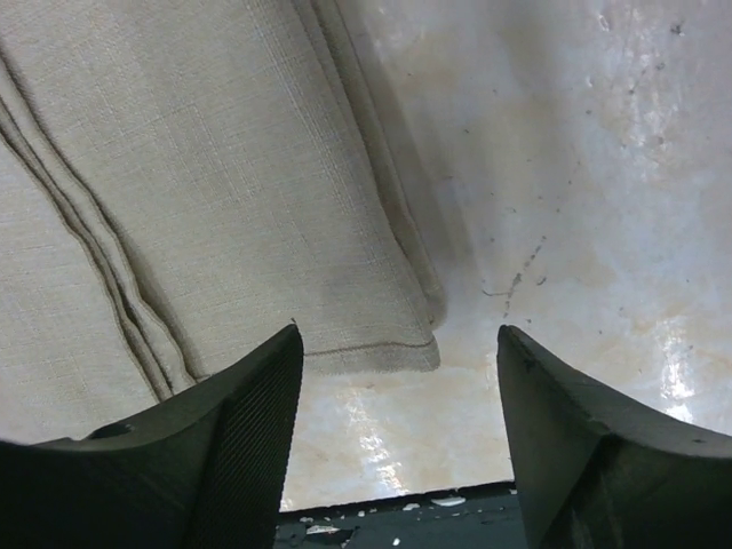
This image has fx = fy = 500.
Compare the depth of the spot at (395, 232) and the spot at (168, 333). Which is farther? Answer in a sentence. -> The spot at (168, 333) sits farther back.
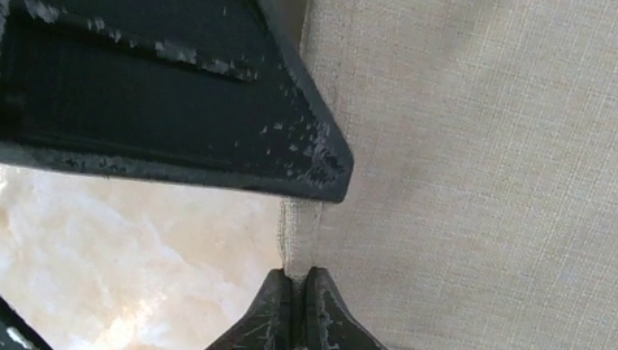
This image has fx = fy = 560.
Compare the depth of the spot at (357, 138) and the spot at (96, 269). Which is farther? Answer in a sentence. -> The spot at (96, 269) sits farther back.
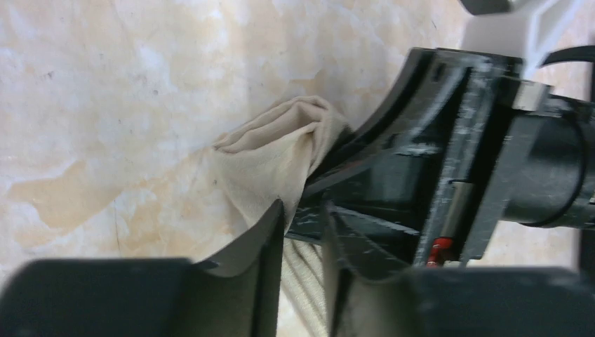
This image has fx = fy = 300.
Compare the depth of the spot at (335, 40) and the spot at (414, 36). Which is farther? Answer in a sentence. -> The spot at (414, 36) sits farther back.
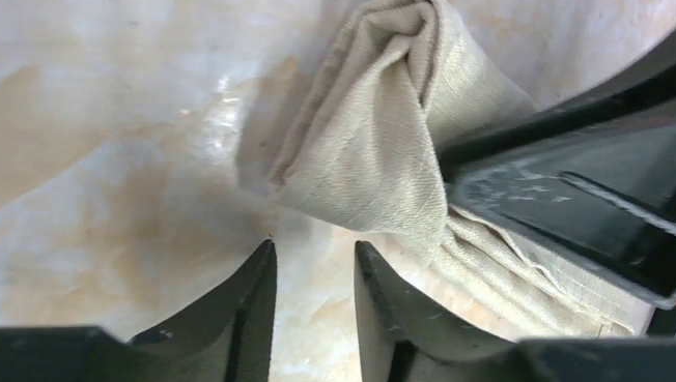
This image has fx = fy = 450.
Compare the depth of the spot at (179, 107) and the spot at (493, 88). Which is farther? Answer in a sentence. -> The spot at (493, 88) sits farther back.
